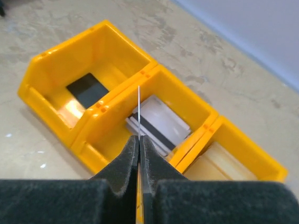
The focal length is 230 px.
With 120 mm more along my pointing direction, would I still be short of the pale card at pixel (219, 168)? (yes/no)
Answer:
No
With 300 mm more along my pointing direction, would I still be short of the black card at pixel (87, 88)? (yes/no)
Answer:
No
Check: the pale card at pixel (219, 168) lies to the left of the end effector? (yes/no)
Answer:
No
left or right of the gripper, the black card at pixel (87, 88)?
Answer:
Left
